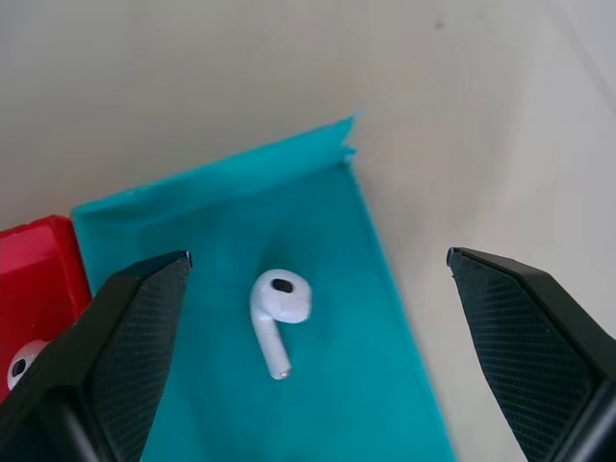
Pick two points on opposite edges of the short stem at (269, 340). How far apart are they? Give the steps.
True size ≈ 2.9 cm
Edges: (260, 312), (283, 377)
Size in pixels = √((283 − 260)² + (377 − 312)²) = 69 px
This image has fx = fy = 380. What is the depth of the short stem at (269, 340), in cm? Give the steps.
Distance = focal length × true size ÷ size in pixels = 380 × 2.9 ÷ 69 = 16.0 cm
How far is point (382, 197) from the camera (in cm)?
16.8
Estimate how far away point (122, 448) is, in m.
0.064
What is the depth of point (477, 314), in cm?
8.9
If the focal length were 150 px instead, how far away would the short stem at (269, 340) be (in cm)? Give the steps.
Distance = focal length × true size ÷ size in pixels = 150 × 2.9 ÷ 69 = 6.3 cm
